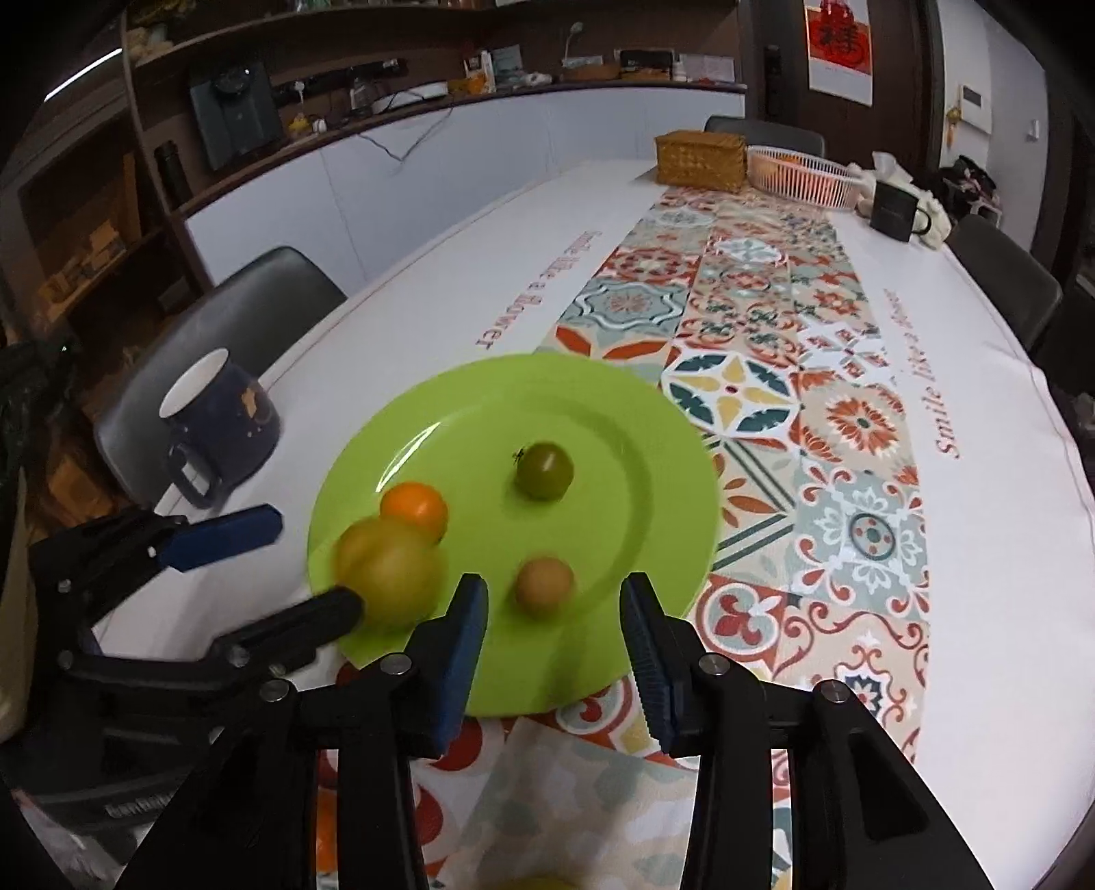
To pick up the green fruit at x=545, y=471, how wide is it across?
Around 28 mm
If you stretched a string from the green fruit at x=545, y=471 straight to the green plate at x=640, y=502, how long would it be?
Around 49 mm
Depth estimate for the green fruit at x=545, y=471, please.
Around 207 mm
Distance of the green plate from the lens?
Around 206 mm
